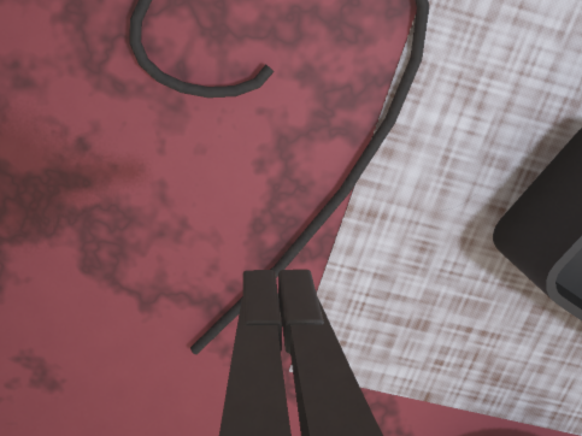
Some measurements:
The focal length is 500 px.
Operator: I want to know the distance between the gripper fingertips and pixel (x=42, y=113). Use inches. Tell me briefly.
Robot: Pixel (x=42, y=113) is located 6.4 inches from the end effector's fingertips.
